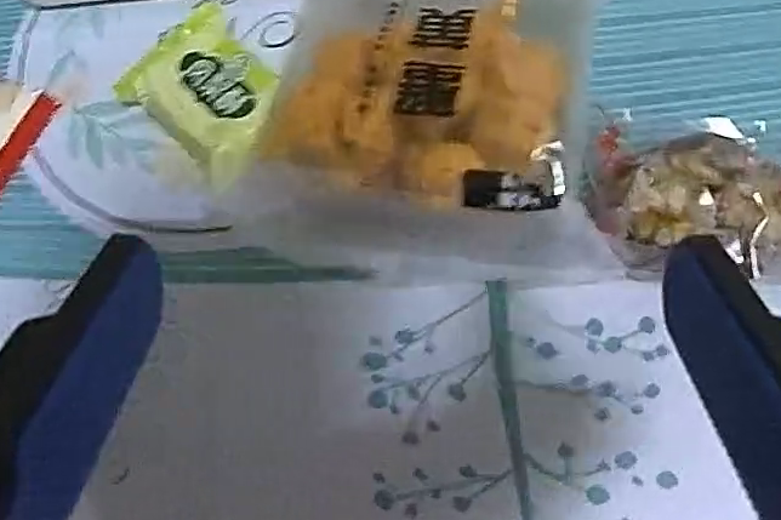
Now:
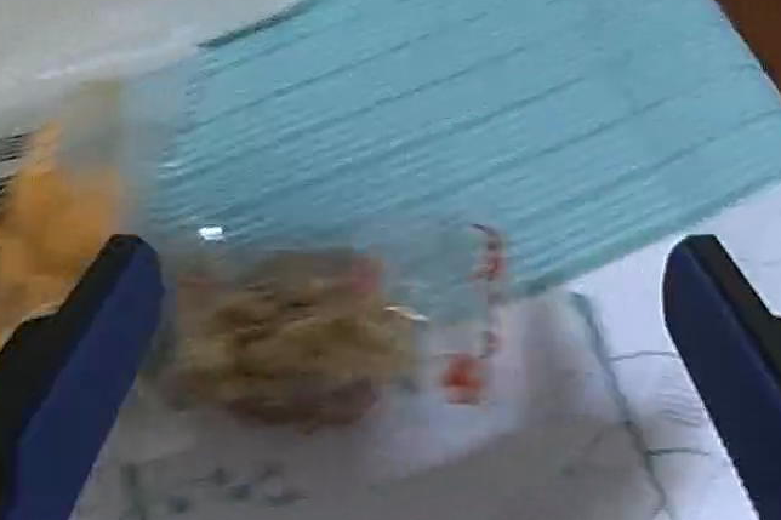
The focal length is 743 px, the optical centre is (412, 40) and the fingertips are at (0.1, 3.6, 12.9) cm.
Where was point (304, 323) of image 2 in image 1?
[749, 185]
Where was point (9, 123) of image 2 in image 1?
out of view
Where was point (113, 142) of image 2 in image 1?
[575, 10]
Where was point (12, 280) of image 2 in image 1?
[469, 102]
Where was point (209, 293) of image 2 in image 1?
[633, 159]
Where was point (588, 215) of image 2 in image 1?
out of view
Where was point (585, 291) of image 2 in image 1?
out of view
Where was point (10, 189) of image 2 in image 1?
[471, 21]
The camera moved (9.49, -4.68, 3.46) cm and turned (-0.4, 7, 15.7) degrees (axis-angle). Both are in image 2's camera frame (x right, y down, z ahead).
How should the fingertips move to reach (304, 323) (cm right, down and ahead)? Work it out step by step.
Same point in image 1: (749, 185)
Lens distortion: too large to triangulate
Depth ≈ 15.3 cm
Right of the camera ≈ -2.3 cm
Down from the camera ≈ 6.2 cm
From the fingertips = (right, down, depth) − fingertips = (-2.3, 6.2, 15.3) − (0.1, 3.6, 12.9) = (-2.4, 2.6, 2.4) cm
If I closed now, would that point be between the fingertips? no
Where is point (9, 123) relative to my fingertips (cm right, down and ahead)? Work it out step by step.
Same point in image 1: out of view, so can't triangulate
Depth ≈ 18.8 cm
Right of the camera ≈ -11.5 cm
Down from the camera ≈ 2.3 cm
From the fingertips = (right, down, depth) − fingertips = (-11.5, 2.3, 18.8) − (0.1, 3.6, 12.9) = (-11.6, -1.3, 5.9) cm
If I closed now, would that point be between the fingertips? no
